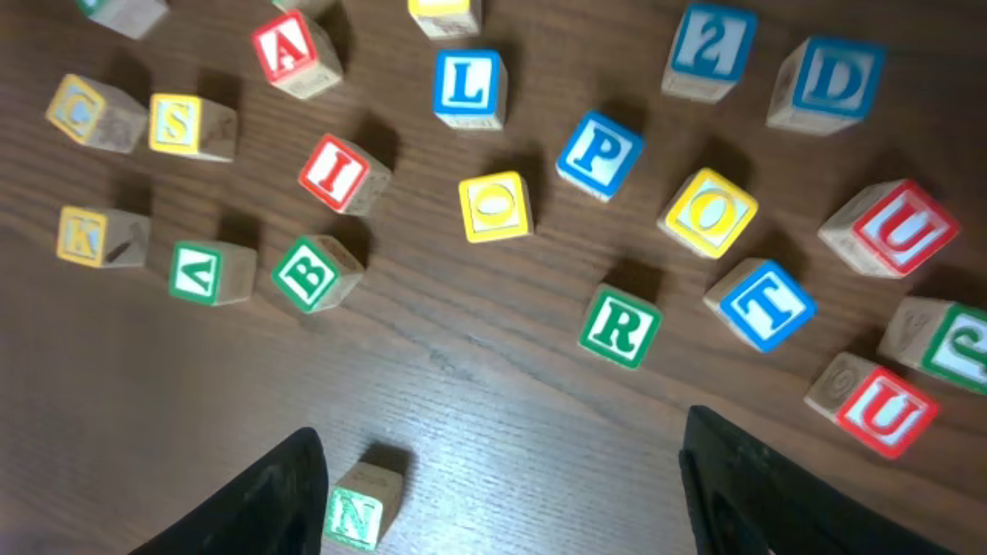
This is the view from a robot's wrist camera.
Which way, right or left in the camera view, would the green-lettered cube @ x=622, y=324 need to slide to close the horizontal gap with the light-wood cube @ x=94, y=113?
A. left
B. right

A.

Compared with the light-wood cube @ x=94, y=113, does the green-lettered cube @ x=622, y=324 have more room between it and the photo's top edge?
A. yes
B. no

A.

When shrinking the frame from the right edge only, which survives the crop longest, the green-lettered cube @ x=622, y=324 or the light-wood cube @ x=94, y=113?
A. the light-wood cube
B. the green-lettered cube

A.

